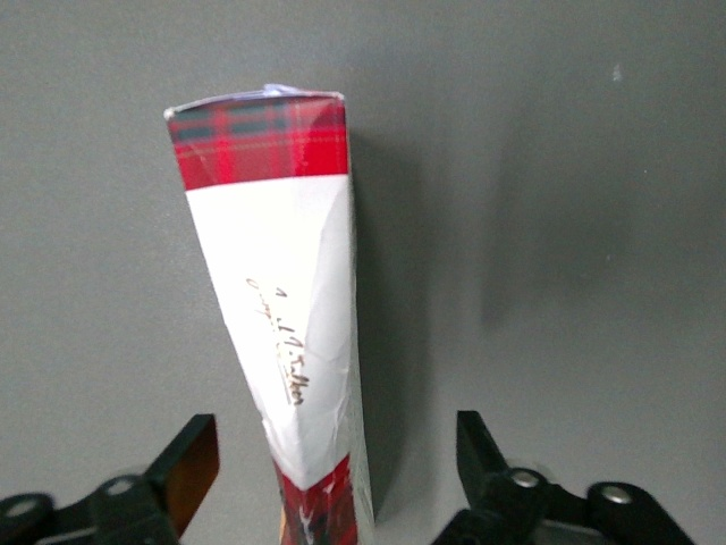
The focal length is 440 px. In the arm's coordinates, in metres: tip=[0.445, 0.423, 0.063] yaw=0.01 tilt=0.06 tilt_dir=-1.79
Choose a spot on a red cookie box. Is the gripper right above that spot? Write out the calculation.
Red cookie box: at (285, 317)
Going straight down, the gripper lands at: (333, 419)
Error right in the image: about -0.005 m
Error up in the image: about 0.057 m
Image right, in the arm's axes = (cos(yaw), sin(yaw)) = (cos(0.01), sin(0.01)) = (1.000, 0.010)
Image up, in the arm's axes = (-sin(yaw), cos(yaw)) = (-0.010, 1.000)
Move = error right * image right + error up * image up = -0.005 * (1.000, 0.010) + 0.057 * (-0.010, 1.000) = (-0.006, 0.057) m
New position = tip + move = (0.445, 0.423) + (-0.006, 0.057) = (0.439, 0.480) m
Length of the move = sqrt((-0.006)^2 + 0.057^2) = 0.057 m
Lined up (within 0.02 m)? 0.057 >= 0.02, so no
